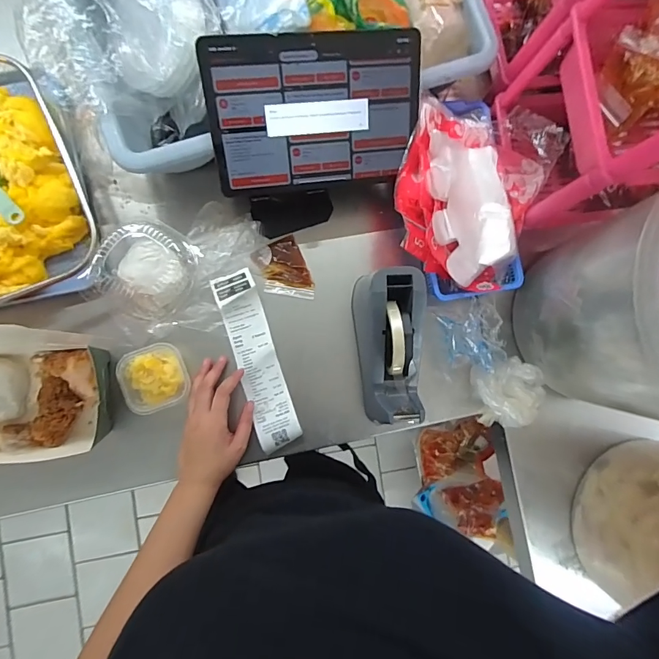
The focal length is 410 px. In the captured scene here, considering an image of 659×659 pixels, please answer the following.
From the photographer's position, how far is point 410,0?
0.495m

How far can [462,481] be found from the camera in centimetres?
121.2

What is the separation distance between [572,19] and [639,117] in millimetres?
134

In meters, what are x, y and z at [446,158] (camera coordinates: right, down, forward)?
(0.151, -0.220, 0.524)

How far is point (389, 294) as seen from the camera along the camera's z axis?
48.9 centimetres

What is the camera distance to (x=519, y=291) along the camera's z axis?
0.591m

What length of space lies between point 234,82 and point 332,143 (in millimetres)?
128

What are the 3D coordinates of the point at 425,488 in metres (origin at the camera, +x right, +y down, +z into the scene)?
(0.287, 0.472, 1.209)

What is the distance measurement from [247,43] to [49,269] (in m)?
0.376

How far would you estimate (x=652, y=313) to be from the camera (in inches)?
13.82

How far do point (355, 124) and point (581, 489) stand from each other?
0.592 m

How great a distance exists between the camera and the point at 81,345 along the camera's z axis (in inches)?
20.64

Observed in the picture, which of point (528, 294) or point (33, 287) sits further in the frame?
point (528, 294)

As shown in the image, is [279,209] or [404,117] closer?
[404,117]

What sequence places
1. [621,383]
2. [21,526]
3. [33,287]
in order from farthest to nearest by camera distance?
[21,526] > [33,287] > [621,383]

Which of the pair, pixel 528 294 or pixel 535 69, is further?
pixel 528 294

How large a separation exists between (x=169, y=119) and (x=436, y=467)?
3.561ft

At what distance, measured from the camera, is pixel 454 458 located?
47.50 inches

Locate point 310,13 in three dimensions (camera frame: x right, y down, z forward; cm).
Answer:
(-2.3, -38.1, 49.1)

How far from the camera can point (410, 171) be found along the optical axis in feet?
1.678

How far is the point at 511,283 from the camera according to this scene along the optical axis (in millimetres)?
558

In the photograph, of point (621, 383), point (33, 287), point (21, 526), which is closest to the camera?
point (621, 383)
